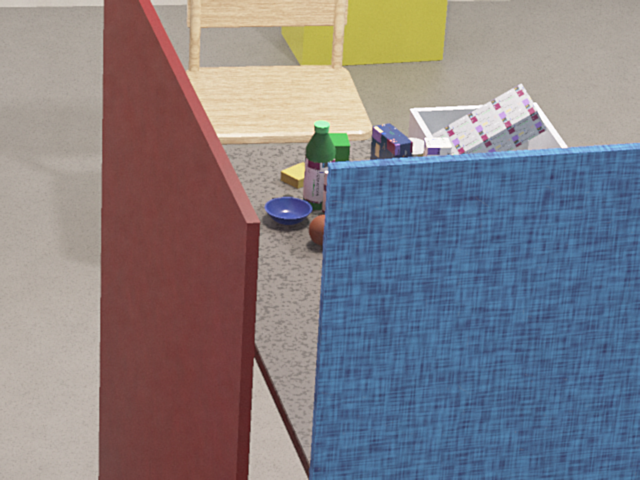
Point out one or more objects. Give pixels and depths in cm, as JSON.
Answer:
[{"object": "bowl", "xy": [288, 210], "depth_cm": 455.3}]

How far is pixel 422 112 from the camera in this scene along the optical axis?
15.481 feet

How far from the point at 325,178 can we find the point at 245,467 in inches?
38.39

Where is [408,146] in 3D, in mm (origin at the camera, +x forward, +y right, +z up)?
(4435, 164, 173)

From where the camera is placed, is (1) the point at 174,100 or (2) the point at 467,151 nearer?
(1) the point at 174,100

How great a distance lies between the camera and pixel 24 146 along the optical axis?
686.1cm

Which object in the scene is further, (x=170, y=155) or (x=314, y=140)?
(x=314, y=140)

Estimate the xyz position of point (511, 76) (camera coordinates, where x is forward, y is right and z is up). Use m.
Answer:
(7.489, 0.600, 0.512)

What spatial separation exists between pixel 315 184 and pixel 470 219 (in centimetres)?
100.3

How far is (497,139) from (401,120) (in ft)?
8.657

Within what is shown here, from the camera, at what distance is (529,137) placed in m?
4.554

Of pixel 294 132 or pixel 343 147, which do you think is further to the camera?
pixel 294 132

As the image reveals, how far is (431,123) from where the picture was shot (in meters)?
4.735

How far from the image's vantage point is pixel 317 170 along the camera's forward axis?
4.535 meters

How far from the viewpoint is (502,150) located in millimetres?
4552

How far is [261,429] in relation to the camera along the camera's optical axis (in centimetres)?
558.7

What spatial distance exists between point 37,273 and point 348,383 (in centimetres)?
265.7

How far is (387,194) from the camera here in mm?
3521
